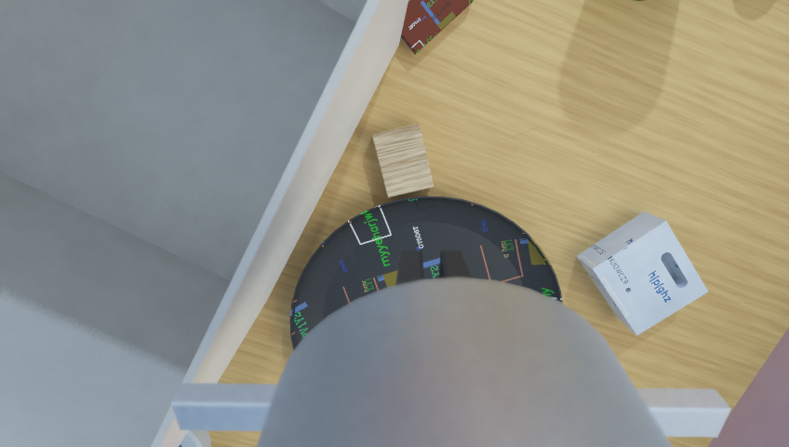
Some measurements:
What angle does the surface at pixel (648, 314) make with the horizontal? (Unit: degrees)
approximately 0 deg
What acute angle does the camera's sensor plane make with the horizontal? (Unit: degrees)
approximately 16 deg
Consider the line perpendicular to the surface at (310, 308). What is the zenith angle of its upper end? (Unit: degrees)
approximately 32 deg
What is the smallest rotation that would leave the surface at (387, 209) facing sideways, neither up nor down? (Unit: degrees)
approximately 51 deg
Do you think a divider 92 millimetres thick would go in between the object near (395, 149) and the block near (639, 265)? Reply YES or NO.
YES
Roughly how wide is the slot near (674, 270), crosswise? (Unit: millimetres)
approximately 10 millimetres
